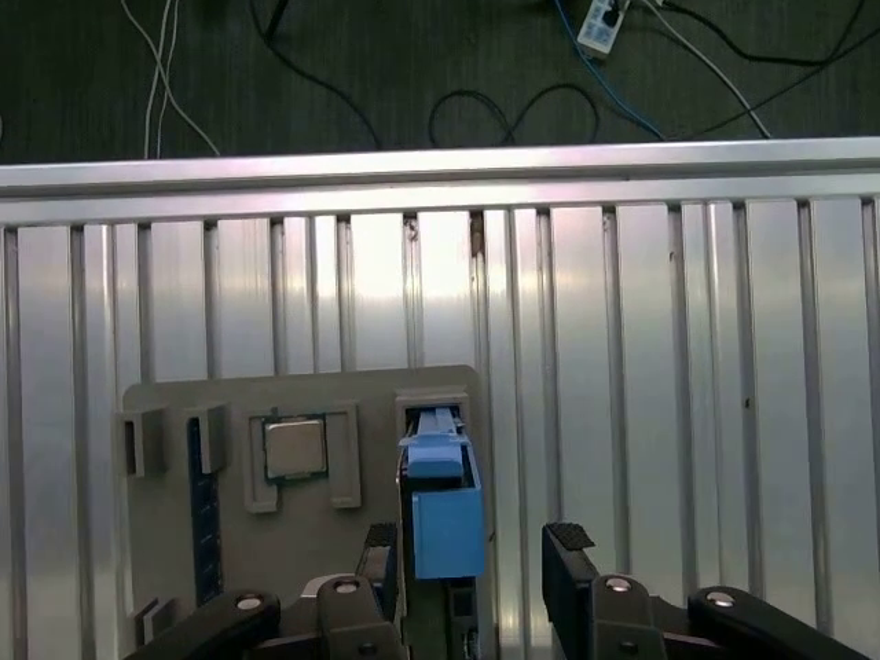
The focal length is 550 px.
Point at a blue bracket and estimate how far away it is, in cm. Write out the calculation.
Location: (442, 470)
Opposite edges: (411, 497), (480, 489)
Apparent span = sqrt((480 - 411)^2 + (497 - 489)^2) = 69 px
True span: about 2.1 cm
Distance from the camera = focal length * true span / apparent span = 550 * 2.1 / 69 = 16.7 cm
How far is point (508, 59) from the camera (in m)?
1.179
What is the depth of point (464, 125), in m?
1.176
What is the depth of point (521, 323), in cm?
32.7
